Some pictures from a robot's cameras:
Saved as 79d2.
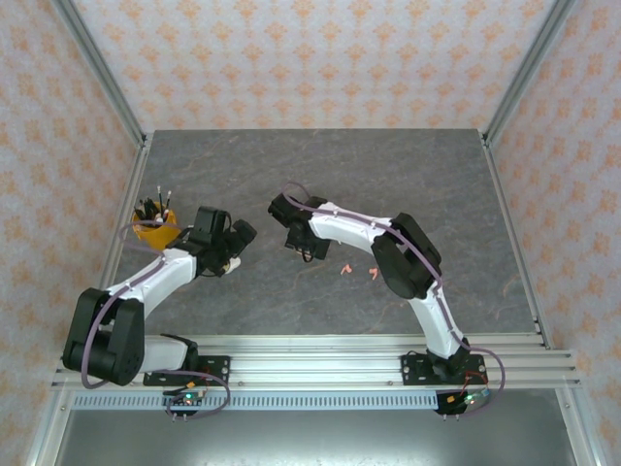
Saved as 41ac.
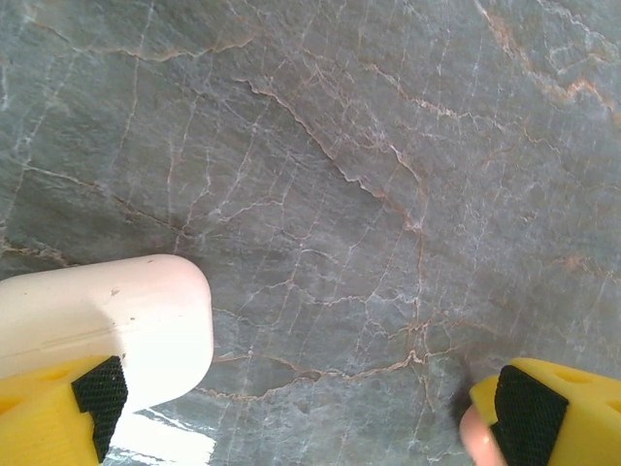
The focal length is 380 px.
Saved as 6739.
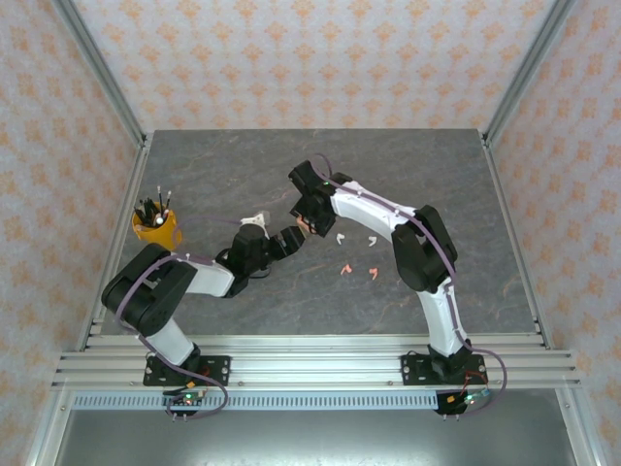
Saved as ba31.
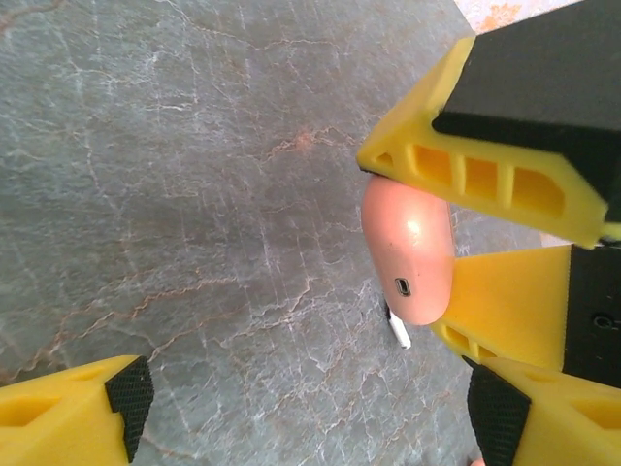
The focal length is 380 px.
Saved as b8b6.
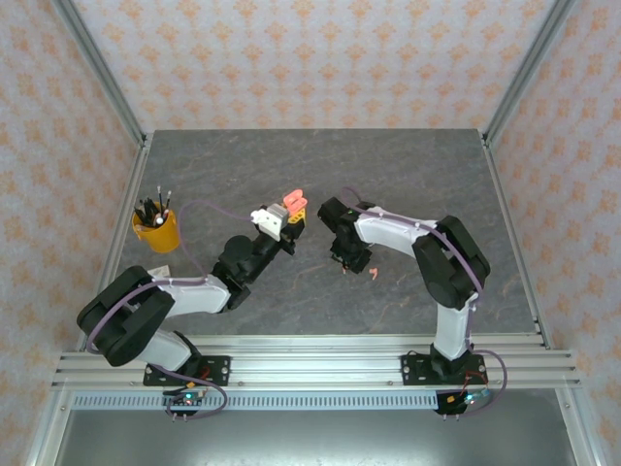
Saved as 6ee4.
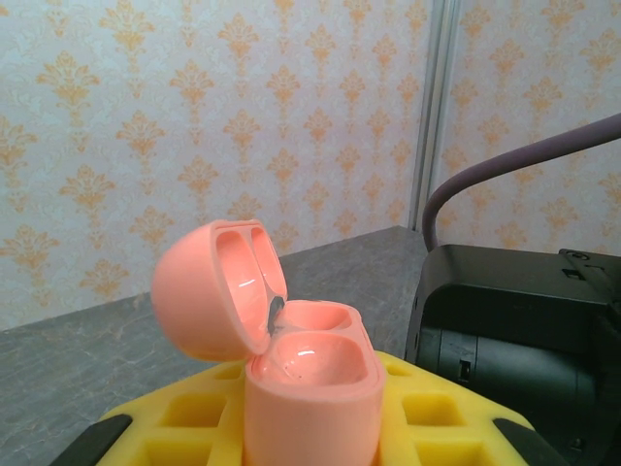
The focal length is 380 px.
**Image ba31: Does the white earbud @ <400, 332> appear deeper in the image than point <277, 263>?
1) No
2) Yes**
2)

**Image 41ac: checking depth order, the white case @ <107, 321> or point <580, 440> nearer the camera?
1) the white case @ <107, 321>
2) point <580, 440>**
2)

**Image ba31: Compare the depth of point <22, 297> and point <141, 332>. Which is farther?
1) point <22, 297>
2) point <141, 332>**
2)

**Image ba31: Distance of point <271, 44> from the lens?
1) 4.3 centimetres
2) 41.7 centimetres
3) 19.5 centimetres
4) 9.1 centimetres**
3)

